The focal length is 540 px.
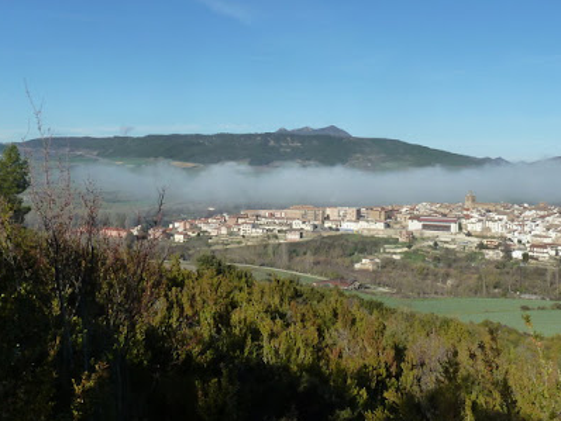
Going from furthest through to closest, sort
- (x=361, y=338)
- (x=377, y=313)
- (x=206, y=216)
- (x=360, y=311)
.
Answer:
1. (x=206, y=216)
2. (x=377, y=313)
3. (x=360, y=311)
4. (x=361, y=338)

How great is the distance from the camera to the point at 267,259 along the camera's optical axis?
175ft

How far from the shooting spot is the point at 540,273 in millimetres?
54852

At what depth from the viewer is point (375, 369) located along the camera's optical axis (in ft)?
36.8

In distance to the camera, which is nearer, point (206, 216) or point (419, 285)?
point (419, 285)

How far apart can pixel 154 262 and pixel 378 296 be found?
30730 mm

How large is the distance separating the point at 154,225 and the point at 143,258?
49 centimetres

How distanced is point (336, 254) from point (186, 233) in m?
16.8

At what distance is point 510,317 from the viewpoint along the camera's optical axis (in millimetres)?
33861

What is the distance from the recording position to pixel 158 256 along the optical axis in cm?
877

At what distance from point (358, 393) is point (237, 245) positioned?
5114 cm

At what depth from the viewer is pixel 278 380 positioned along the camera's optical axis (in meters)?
10.4

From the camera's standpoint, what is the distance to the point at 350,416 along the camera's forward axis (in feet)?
28.7

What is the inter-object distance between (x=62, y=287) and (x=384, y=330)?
1099 cm

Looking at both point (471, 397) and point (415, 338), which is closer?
point (471, 397)

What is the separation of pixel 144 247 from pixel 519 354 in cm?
1370

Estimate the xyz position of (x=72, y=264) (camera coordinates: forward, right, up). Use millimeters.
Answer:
(7237, -2705, -686)

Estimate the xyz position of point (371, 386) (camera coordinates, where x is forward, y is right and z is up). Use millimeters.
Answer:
(10886, 1787, -3429)

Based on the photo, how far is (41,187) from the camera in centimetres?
684

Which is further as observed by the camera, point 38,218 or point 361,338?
point 361,338

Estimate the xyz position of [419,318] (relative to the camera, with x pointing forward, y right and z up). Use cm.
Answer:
(2295, 581, -450)

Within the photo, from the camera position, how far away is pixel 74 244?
23.4 ft

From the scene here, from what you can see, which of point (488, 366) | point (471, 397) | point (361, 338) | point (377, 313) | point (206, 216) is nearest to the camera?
point (471, 397)
